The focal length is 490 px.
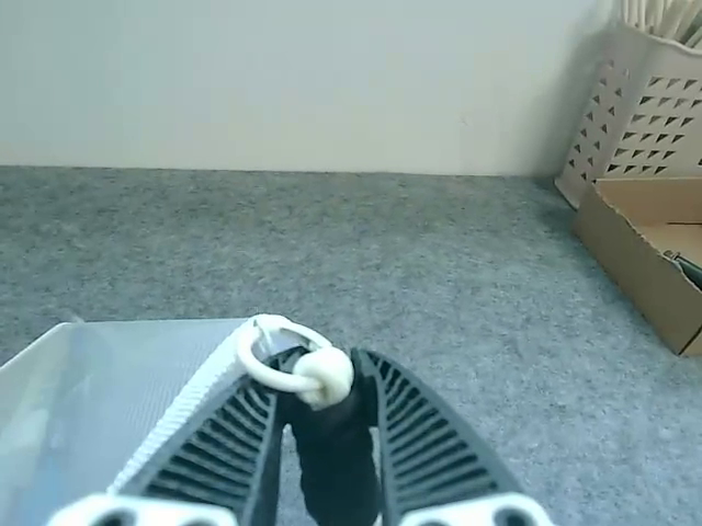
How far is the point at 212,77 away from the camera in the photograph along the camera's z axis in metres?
0.432

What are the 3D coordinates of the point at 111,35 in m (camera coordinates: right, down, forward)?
(-0.204, -0.183, 0.398)

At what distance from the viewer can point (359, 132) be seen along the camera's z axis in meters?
0.490

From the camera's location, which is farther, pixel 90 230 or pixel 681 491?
pixel 90 230

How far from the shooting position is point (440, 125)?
50.4 cm

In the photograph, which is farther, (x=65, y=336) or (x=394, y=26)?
(x=394, y=26)

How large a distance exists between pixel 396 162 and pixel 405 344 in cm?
24.6

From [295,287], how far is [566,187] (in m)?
0.336

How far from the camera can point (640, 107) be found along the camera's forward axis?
442 millimetres

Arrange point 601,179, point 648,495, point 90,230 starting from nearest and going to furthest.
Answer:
point 648,495 < point 90,230 < point 601,179

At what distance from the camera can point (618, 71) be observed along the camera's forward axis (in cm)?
45.8

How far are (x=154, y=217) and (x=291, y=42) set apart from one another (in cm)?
18.9

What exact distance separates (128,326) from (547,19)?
0.436 metres

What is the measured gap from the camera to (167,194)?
440 millimetres

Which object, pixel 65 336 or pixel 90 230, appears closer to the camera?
pixel 65 336

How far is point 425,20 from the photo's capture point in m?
0.437

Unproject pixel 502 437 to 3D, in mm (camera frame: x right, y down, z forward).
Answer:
(78, 99, 281)

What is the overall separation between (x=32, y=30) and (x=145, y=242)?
0.190 meters

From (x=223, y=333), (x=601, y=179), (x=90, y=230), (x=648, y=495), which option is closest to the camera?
(x=648, y=495)

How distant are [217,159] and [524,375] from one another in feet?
1.109

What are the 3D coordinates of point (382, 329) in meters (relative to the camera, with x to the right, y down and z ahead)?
(0.012, 0.045, 0.338)

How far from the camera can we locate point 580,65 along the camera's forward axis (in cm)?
49.0

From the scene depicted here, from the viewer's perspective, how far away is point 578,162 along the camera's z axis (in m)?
0.519
